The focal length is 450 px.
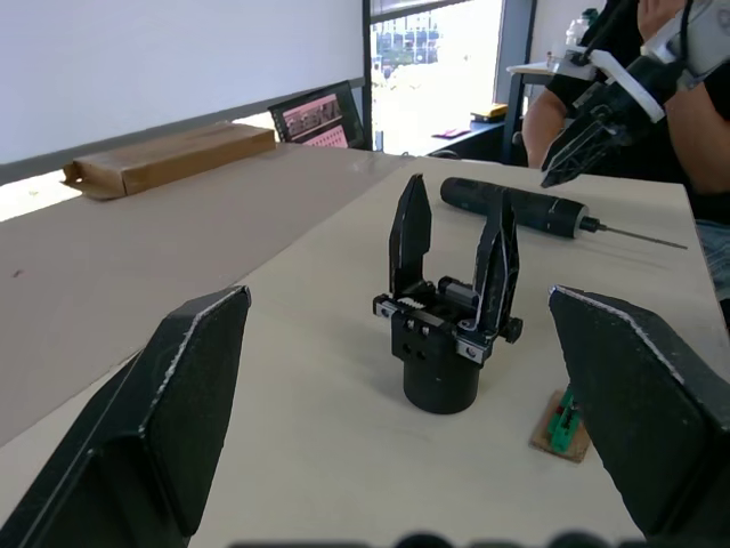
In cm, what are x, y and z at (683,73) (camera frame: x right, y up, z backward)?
(26.3, 16.4, -36.7)

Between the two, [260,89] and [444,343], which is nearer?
[444,343]

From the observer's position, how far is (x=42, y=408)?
0.942 feet

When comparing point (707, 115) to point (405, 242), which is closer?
point (405, 242)

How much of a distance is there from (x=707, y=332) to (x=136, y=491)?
395 mm

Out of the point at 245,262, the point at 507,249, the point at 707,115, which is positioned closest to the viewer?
the point at 507,249

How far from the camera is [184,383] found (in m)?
0.067

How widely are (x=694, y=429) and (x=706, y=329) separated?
34.9 cm

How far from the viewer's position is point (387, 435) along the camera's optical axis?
262 millimetres

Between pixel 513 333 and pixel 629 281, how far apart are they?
0.211 metres

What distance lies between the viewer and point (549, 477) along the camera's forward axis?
9.29 inches

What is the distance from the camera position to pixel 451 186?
533 millimetres

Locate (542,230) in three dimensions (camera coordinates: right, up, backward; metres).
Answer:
(0.182, 0.043, -0.462)

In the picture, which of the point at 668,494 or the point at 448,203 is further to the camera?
the point at 448,203

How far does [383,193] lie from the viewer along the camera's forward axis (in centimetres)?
59.4

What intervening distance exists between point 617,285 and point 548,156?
0.436ft

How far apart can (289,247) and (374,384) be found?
0.711 feet

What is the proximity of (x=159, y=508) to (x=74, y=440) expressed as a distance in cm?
1.6

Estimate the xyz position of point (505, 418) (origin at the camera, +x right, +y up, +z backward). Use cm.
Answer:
(8.4, -8.8, -26.9)

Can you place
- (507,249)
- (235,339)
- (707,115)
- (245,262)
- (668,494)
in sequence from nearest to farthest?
1. (668,494)
2. (235,339)
3. (507,249)
4. (245,262)
5. (707,115)

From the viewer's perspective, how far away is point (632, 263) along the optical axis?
41.4 cm

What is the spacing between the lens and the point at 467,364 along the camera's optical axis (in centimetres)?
24.8

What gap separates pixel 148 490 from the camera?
0.062 metres
